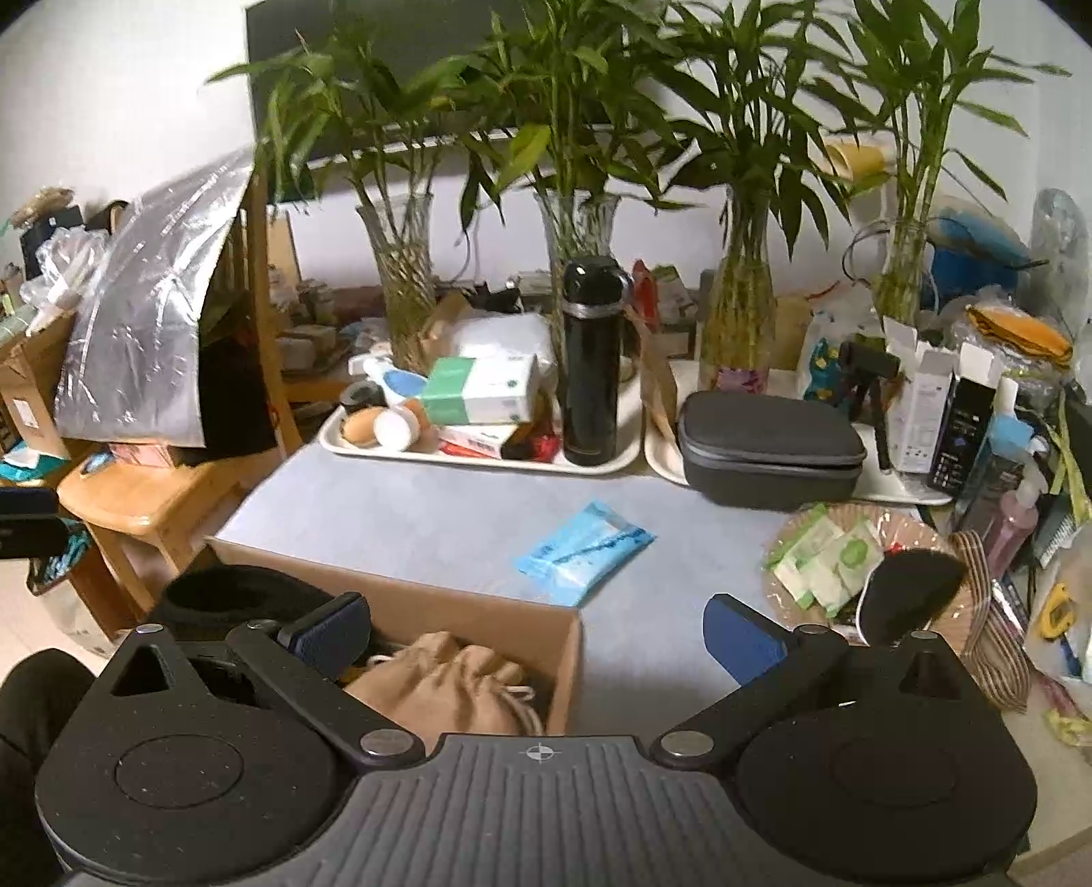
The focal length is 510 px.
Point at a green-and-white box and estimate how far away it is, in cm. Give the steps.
Location: (468, 389)
Endpoints: (422, 391), (537, 389)
Span in the image = sqrt((537 - 422)**2 + (391 - 389)**2) = 115 px
Actual span ~ 13.9 cm
Depth = focal length * actual span / span in the image = 510 * 13.9 / 115 = 61.6 cm
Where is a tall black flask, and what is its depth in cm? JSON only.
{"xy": [597, 288], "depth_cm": 47.4}
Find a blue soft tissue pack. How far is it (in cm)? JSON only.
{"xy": [597, 540], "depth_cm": 49.2}
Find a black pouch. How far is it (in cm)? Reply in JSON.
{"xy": [752, 451], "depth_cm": 48.2}
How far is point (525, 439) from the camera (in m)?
0.612
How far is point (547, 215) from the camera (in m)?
0.577
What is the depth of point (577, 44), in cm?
39.4
